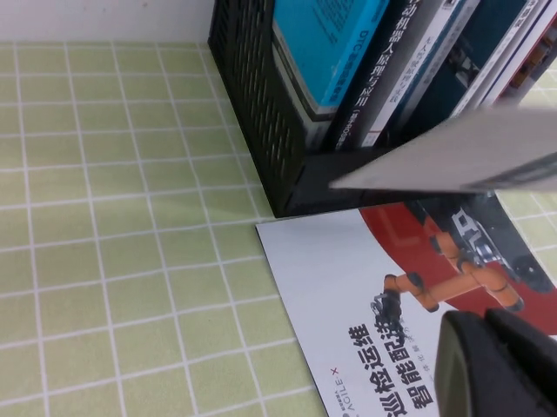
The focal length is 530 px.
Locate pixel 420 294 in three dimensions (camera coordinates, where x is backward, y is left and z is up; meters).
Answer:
(-0.506, -0.134, -0.077)

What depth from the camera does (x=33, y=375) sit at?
14.90 inches

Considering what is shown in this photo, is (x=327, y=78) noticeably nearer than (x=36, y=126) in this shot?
Yes

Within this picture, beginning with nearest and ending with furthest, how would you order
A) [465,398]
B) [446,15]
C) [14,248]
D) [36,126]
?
[465,398] → [446,15] → [14,248] → [36,126]

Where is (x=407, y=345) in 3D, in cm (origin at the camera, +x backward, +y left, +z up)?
(-46.9, -11.2, -11.6)

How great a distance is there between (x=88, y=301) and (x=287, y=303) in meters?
0.16

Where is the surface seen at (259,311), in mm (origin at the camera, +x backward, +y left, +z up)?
(-454, 17, -84)

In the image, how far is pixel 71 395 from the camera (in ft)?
1.24

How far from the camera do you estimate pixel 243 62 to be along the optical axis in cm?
56.7

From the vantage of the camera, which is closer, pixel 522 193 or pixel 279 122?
pixel 279 122

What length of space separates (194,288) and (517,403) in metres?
0.39

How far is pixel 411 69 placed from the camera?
1.296 ft

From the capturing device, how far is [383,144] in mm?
480

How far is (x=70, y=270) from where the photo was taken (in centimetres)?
43.4

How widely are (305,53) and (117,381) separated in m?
0.29

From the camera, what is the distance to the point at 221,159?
1.814ft

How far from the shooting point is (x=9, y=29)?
563mm

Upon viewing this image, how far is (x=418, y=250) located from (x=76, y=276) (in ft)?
1.06

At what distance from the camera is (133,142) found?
1.758 ft

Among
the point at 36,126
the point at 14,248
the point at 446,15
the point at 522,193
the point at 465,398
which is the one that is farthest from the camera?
the point at 522,193

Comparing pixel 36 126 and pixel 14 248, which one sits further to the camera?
pixel 36 126

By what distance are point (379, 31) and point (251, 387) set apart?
28.0 centimetres

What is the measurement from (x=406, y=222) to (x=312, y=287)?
5.58 inches
